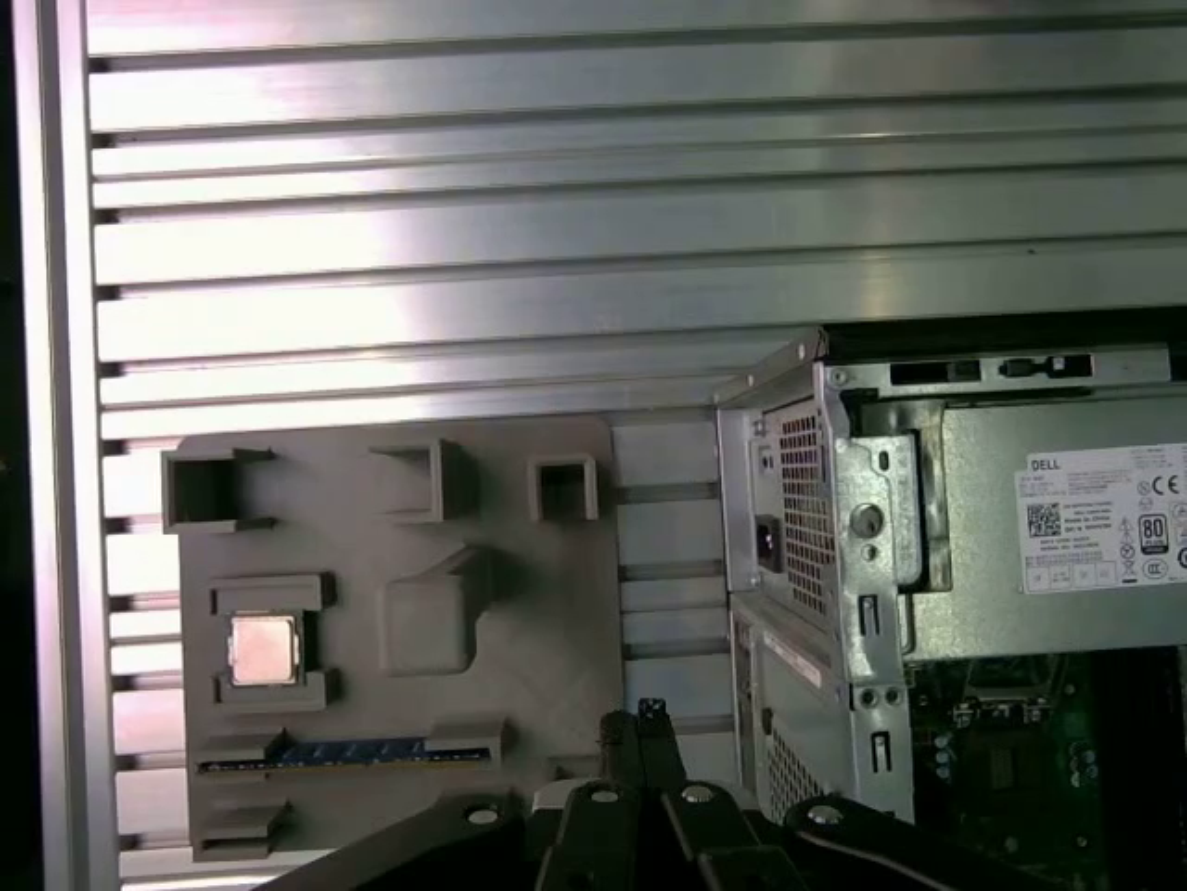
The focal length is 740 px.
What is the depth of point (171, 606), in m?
0.37
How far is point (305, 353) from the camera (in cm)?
37.8
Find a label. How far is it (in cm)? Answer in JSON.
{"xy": [1102, 511], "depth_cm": 22.2}
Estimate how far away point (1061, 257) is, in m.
0.39
